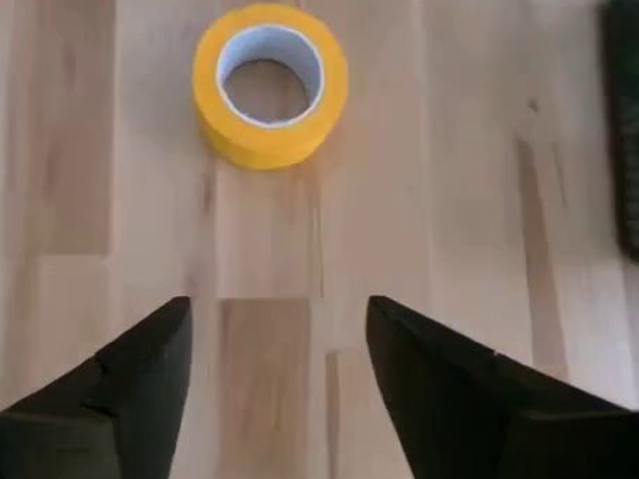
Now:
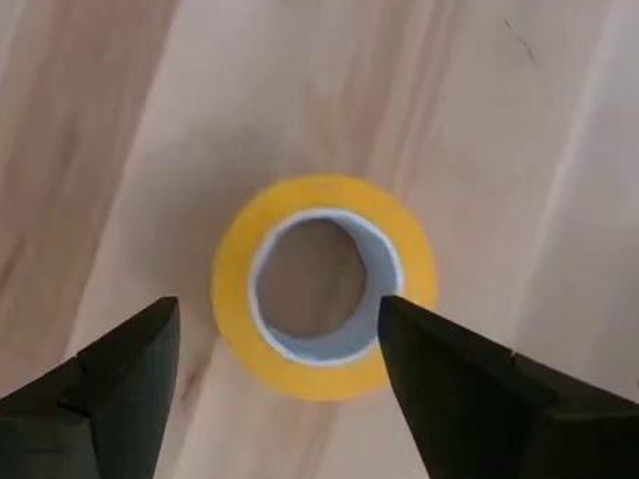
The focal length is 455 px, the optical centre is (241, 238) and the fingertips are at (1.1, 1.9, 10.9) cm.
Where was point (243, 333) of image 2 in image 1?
[227, 121]
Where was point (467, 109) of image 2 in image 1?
out of view
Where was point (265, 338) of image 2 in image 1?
[242, 118]
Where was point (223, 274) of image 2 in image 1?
[199, 88]
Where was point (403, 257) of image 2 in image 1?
[317, 45]
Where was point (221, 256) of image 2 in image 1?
[195, 73]
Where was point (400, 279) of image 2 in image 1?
[321, 67]
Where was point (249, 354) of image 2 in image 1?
[240, 134]
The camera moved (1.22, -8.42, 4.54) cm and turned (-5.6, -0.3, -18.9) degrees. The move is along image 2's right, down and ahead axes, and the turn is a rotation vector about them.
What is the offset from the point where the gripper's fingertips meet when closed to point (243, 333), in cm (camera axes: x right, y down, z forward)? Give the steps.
In image 1: (227, 121)
Lens distortion: small
Without the rotation = (227, 121) rotated by (5.6, 0.3, 18.9) degrees = (276, 75)
Disparity in y = 75 − 333 = -258 px
Pixels from centre = 75 − 238 = -163 px
Depth = (focal length × move down − pixels from centre × move ahead) ÷ disparity = (455 × (-8.42) − (-163) × 4.54) ÷ (-258) = (-3831.1 − (-740.02)) ÷ (-258) = -3091.08 ÷ (-258) = 12.0 cm
Right of the camera = (x − centre x) × depth ÷ focal length = (243 − 241) × 12.0 ÷ 455 = 0.1 cm
Down from the camera = (y − centre y) × depth ÷ focal length = (333 − 238) × 12.0 ÷ 455 = 2.5 cm
Offset = (right, down, depth) − fingertips = (0.1, 2.5, 12.0) − (1.1, 1.9, 10.9) = (-1.0, 0.6, 1.1) cm
Would the fingertips close on that exact spot? maybe
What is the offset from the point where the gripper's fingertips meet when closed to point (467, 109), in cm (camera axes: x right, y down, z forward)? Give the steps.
In image 1: out of view, so can't triangulate
Estimated depth ≈ 14.8 cm
Right of the camera = (x − centre x) × depth ÷ focal length = (467 − 241) × 14.8 ÷ 455 = 7.4 cm
Down from the camera = (y − centre y) × depth ÷ focal length = (109 − 238) × 14.8 ÷ 455 = -4.2 cm
Offset = (right, down, depth) − fingertips = (7.4, -4.2, 14.8) − (1.1, 1.9, 10.9) = (6.3, -6.1, 3.9) cm
Would the fingertips close on that exact spot? no
